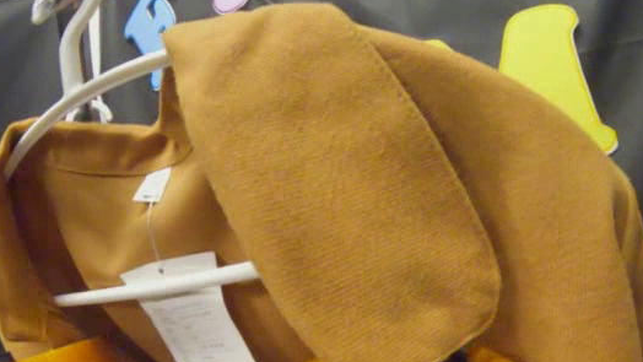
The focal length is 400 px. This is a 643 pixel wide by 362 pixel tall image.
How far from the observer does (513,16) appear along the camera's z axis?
1.830ft

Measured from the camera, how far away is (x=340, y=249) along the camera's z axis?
0.331 ft

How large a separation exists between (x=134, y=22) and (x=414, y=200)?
119.0 centimetres

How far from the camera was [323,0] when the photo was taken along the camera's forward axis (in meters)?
0.733

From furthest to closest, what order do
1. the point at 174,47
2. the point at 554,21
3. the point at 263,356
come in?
the point at 554,21 > the point at 263,356 > the point at 174,47

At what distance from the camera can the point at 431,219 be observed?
0.347 feet

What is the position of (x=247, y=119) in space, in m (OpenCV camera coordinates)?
(-0.021, -0.019, 0.107)

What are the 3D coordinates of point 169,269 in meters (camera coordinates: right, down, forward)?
(-0.065, 0.040, 0.152)

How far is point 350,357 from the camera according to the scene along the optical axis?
9.5 centimetres

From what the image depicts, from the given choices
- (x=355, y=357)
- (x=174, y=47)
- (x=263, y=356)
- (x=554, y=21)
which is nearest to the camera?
(x=355, y=357)

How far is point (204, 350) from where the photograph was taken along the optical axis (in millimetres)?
149

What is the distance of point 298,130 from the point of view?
10.7 cm

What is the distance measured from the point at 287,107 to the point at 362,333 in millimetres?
72

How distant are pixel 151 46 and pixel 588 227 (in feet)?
3.643

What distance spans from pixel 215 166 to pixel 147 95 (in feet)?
3.311

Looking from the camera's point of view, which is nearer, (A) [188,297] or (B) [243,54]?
(B) [243,54]

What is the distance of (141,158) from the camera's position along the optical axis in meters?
0.172

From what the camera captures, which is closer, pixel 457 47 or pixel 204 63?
pixel 204 63

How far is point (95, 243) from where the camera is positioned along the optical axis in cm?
16.2

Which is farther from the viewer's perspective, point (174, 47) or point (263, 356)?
point (263, 356)

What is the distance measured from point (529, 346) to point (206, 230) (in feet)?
0.422

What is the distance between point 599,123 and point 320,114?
23.77 inches

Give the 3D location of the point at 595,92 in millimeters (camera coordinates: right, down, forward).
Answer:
(435, -171, 507)
